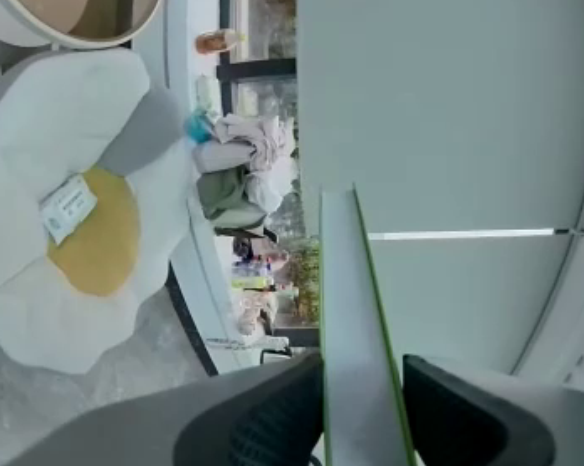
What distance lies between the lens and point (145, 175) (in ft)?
3.03

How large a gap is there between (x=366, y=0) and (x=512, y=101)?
0.86 metres

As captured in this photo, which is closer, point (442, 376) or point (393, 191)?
point (442, 376)

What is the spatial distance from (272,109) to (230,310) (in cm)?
114.4

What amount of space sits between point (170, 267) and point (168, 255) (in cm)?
27.6

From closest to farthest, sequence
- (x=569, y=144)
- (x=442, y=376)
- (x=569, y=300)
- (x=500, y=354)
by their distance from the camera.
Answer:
1. (x=442, y=376)
2. (x=569, y=144)
3. (x=569, y=300)
4. (x=500, y=354)

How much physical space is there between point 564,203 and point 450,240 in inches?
32.68

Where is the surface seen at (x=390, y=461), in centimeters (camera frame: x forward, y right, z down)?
(6.8, 3.0, 8.4)

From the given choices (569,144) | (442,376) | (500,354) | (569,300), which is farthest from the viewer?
(500,354)

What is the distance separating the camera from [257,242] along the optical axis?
153.2 centimetres

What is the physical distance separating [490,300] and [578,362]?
118.1 cm

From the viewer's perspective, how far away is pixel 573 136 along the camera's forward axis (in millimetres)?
811

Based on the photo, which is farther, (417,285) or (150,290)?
(417,285)

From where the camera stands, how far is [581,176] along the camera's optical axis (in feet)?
2.87

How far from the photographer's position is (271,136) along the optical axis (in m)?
1.09

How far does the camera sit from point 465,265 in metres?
1.25

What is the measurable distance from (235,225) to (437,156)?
994 millimetres

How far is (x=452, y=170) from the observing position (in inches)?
41.84

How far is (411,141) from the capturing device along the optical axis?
1.05 meters

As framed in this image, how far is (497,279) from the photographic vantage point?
4.082ft

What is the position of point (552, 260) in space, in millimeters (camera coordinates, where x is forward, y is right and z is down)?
(1114, 1717, 192)

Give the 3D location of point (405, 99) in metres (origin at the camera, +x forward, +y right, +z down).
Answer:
(0.988, 0.483, -0.618)
